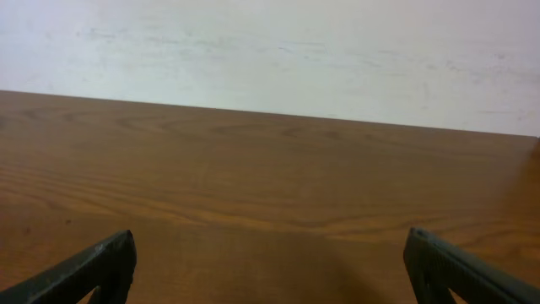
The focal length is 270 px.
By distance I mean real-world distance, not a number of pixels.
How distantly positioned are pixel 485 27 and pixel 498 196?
311 millimetres

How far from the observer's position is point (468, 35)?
1.650 feet

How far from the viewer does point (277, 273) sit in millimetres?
276

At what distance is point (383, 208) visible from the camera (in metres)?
0.370

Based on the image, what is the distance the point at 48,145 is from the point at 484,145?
809 mm

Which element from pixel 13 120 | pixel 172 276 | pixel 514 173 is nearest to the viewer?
pixel 172 276

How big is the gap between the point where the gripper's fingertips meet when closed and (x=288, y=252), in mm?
219

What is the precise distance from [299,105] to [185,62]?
0.859 ft

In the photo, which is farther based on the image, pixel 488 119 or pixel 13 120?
pixel 488 119

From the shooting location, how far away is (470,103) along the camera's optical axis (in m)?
0.562

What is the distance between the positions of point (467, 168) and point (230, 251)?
428 millimetres

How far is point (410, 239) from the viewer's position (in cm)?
9.2

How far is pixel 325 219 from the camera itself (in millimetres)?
344

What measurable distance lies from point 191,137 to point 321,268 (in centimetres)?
32.9

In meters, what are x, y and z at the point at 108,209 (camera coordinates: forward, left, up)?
(0.338, 0.198, -0.072)

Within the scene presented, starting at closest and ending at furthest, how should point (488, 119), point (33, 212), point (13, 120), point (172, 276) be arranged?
point (172, 276)
point (33, 212)
point (13, 120)
point (488, 119)

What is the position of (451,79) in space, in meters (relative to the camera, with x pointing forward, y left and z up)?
(0.543, -0.369, 0.142)

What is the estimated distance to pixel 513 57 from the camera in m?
0.514

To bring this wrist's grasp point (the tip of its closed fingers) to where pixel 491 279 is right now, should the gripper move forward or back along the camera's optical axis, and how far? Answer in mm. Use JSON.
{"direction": "back", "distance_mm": 32}

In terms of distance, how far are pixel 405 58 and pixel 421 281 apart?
54.8 cm

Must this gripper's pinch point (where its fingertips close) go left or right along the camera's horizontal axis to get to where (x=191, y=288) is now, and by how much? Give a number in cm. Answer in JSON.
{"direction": "left", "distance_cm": 7.2}

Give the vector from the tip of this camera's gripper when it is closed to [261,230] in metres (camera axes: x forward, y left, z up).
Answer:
(0.230, 0.007, -0.059)

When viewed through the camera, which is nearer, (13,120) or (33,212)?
(33,212)

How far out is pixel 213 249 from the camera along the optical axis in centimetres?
29.7

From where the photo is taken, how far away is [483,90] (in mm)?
547

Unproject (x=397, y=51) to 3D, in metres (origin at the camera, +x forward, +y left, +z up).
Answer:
(0.528, -0.253, 0.192)

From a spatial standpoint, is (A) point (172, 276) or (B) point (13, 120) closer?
(A) point (172, 276)
